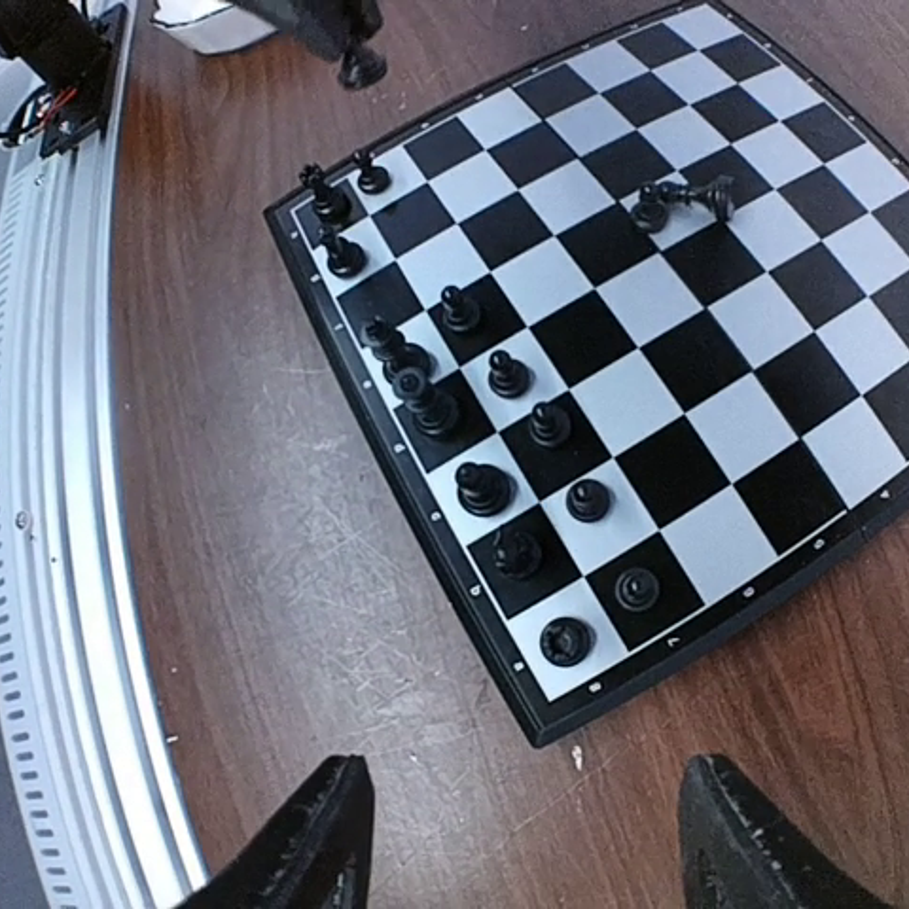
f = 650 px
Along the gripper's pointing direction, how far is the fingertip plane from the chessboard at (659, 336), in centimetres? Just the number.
17.8

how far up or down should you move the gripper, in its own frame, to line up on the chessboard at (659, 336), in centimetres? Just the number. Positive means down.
-3.0

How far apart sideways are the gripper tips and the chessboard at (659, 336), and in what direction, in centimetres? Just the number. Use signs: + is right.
+5.4

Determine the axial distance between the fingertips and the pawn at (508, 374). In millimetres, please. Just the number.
169

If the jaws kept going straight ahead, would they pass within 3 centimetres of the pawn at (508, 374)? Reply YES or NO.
YES

